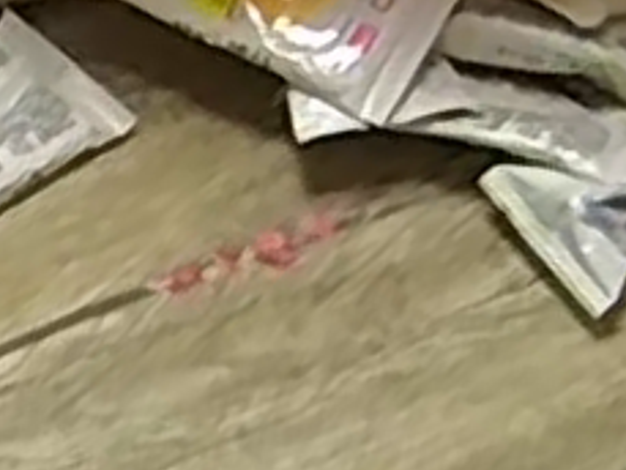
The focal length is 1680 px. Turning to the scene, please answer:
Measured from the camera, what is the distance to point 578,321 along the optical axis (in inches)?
23.10

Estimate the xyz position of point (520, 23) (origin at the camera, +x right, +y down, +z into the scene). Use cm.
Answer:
(7.6, -7.8, 61.8)

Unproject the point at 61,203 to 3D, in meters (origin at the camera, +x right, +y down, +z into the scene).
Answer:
(-0.091, -0.011, 0.606)

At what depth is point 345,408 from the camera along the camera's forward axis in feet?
1.845

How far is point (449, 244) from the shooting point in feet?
2.019

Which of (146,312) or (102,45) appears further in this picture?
(102,45)

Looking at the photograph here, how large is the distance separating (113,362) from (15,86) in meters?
0.120

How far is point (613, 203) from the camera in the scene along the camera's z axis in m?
0.576

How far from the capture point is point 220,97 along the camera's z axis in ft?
2.180

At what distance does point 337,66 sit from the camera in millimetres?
607

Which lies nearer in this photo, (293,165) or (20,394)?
(20,394)

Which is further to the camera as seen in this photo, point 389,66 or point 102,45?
point 102,45

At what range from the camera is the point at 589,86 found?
0.637 m

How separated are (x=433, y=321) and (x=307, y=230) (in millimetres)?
61

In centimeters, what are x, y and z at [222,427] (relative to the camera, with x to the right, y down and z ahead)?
(-3.0, 6.3, 55.3)

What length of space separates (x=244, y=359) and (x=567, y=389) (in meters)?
0.109

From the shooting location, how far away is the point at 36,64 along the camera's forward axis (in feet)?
2.064

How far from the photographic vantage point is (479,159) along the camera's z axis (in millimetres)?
607

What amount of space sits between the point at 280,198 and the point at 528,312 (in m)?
0.101

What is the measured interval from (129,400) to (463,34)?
0.614 ft
